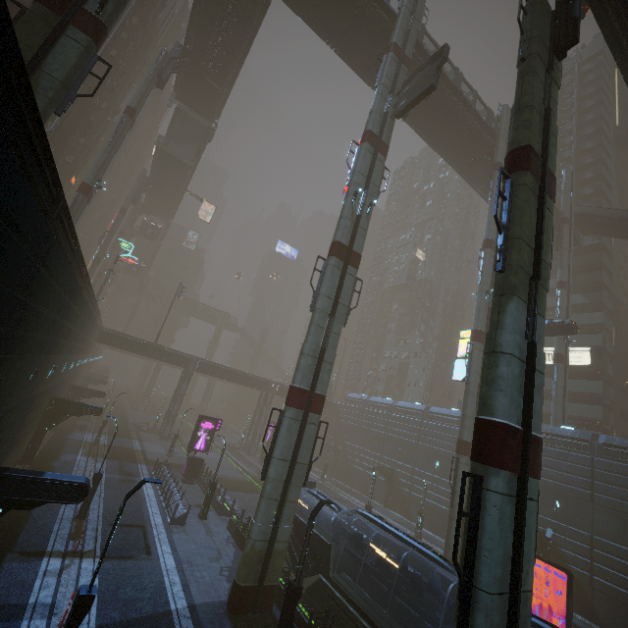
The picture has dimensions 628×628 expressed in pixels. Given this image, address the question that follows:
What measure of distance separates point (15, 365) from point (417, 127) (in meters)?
39.4

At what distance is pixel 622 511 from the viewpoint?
969 inches

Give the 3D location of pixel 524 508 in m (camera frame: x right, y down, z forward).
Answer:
(5.10, 4.72, 7.61)

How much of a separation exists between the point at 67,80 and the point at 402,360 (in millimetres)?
65542

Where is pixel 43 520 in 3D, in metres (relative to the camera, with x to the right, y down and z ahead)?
(-14.54, 11.11, 16.89)

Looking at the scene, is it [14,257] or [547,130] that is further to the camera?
[547,130]

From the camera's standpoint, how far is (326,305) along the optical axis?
18156 millimetres

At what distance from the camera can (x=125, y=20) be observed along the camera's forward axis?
112ft

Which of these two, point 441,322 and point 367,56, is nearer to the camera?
point 367,56

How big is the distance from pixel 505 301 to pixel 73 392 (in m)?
41.7

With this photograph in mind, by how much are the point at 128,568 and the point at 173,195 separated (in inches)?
2187

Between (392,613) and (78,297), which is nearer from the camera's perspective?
(392,613)

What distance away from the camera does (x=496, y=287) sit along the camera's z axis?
9.36 metres

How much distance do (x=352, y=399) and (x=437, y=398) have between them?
2064cm

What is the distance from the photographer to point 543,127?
36.6 feet

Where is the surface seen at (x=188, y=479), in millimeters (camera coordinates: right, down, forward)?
(-11598, 15328, 29109)

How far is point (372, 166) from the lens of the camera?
69.9 feet

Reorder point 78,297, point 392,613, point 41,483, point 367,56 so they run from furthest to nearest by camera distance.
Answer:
point 367,56, point 78,297, point 392,613, point 41,483

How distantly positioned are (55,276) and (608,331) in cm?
5675

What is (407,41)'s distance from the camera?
82.8ft

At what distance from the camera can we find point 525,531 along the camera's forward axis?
7.77 metres

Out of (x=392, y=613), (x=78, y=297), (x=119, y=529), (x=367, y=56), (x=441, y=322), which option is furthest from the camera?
(x=441, y=322)

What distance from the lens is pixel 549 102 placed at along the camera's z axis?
11523 mm
